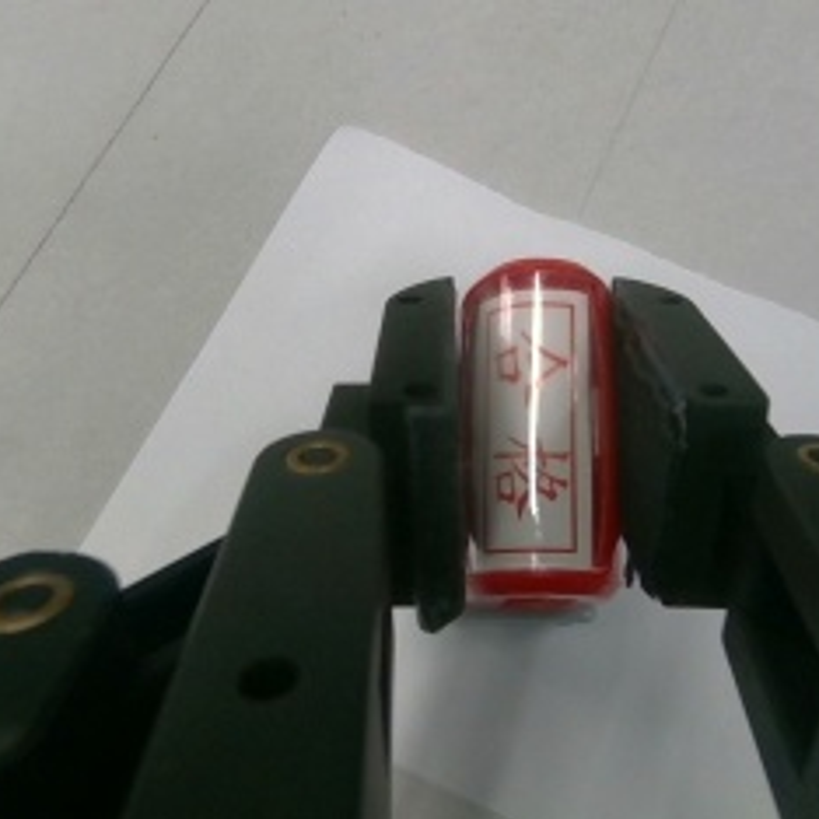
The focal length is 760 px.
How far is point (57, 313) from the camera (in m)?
0.141
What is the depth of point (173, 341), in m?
0.140
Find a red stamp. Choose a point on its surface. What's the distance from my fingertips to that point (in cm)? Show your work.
Where the fingertips would meet: pixel (513, 387), depth ≈ 10.8 cm
Red stamp: pixel (537, 428), depth ≈ 10.3 cm
Ahead = object depth - fingertip depth = 10.3 - 10.8 = -0.5 cm
Right of the fingertips ≈ 0.3 cm
Down from the fingertips ≈ 0.6 cm
Distance = √(ahead² + right² + down²) = √((-0.5)² + 0.3² + 0.6²) = 0.8 cm
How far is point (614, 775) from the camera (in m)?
0.123
